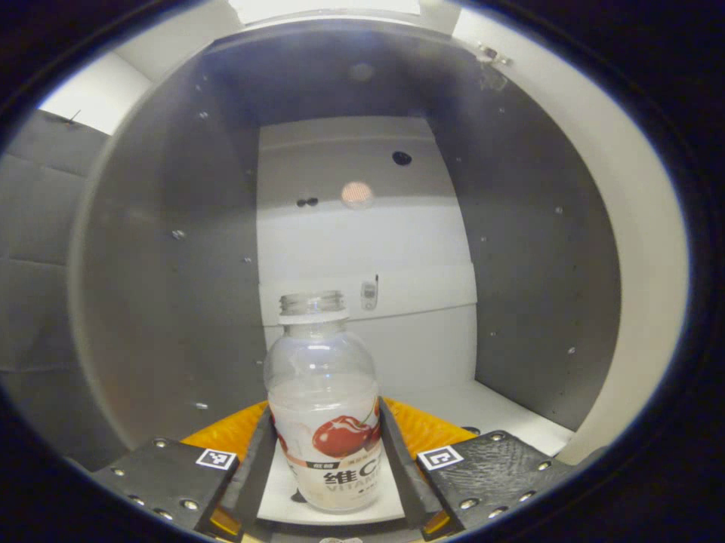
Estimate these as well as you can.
1. How far is the white shelf near (489, 410) located from the surface at (415, 161) in inches? Format: JSON
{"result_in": 19.8}
2. Tell me by how much the surface at (282, 163) is farther from the camera than the white shelf near (489, 410). Answer in inches. Format: JSON
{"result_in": 5.4}
3. The surface at (380, 373) is how far from the camera in inches? Format: JSON
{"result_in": 15.0}
4. From where this photo was taken, how far away is the surface at (415, 161) in inches? Format: JSON
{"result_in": 16.6}
5. Is the surface at (467, 357) or is the surface at (168, 427) the farther one from the camera? Format: JSON
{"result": "surface at (467, 357)"}
6. What's the camera's distance to the surface at (415, 332) in inches? Format: JSON
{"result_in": 15.4}
7. please estimate depth for the surface at (232, 337)
Answer in inches. Format: JSON
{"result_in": 9.2}
